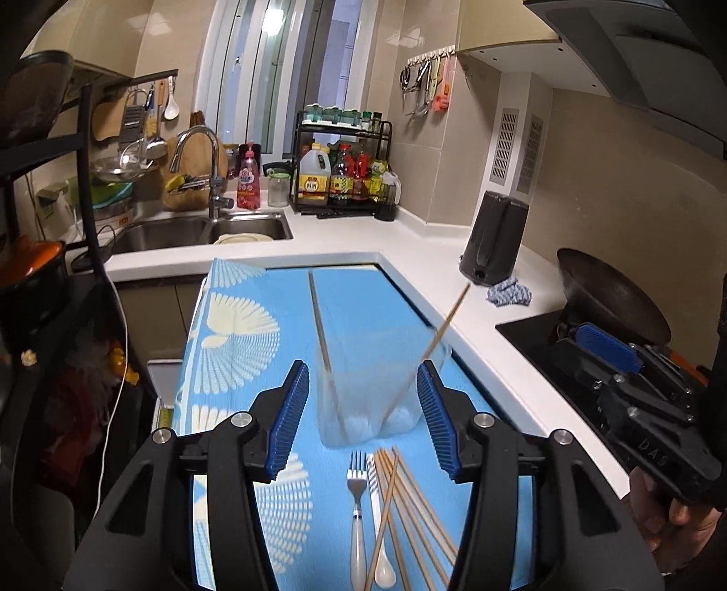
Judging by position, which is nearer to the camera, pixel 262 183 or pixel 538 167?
pixel 538 167

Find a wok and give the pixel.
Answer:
(613, 300)

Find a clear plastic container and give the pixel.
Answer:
[368,409]

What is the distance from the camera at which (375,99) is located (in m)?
1.061

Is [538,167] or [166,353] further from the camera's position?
[538,167]

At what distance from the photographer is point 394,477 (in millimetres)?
298

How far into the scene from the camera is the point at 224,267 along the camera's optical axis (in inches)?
24.29

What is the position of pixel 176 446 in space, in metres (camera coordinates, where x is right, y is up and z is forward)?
(-0.057, -0.046, 0.062)

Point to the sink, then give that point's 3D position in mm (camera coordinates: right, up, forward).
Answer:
(204, 229), at (-586, 243, 889)

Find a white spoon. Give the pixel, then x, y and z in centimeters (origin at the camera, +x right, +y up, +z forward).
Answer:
[379, 523], at (1.8, -26.3, 24.5)

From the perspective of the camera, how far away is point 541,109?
67.7 cm

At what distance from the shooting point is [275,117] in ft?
3.400

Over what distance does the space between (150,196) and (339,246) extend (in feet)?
2.974

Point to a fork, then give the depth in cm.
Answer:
[357,500], 27.2 cm

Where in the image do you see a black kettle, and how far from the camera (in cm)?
(495, 241), 62.9 cm

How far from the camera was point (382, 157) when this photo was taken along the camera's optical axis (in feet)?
3.784

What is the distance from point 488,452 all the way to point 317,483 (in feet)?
1.013

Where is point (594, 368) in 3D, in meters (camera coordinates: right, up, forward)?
(0.129, -0.040, 0.114)

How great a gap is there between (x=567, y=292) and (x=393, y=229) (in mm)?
673

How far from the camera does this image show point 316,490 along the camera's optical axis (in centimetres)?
27.7

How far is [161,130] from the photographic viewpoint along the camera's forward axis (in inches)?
30.48

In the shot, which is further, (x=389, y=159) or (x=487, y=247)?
(x=389, y=159)

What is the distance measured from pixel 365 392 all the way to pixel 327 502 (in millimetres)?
150
